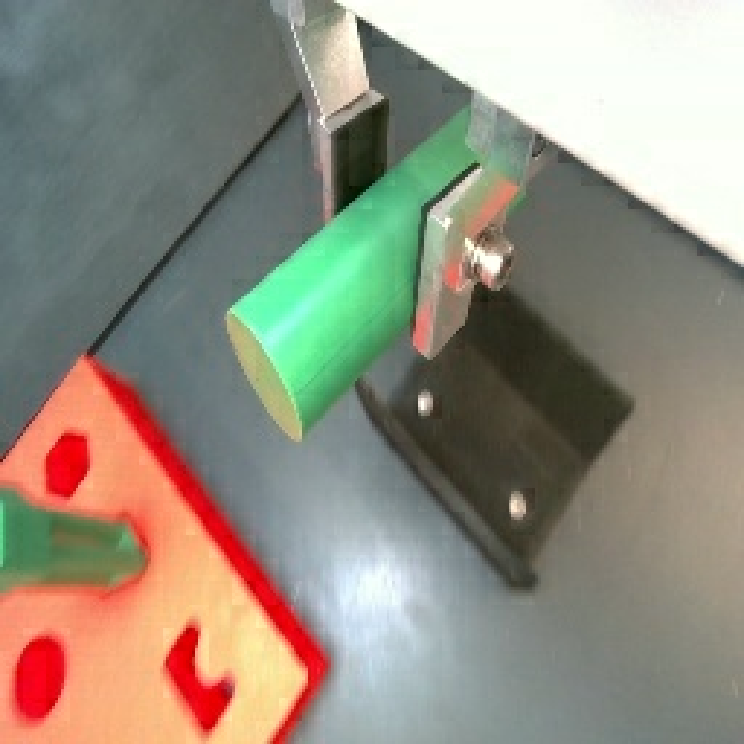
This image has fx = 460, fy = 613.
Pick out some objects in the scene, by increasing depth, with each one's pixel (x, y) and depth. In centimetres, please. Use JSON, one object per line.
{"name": "green plastic peg", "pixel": [39, 547], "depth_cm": 19.6}
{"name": "red shape sorter board", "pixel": [199, 646], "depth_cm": 25.5}
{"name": "black metal bracket", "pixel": [504, 425], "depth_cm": 29.8}

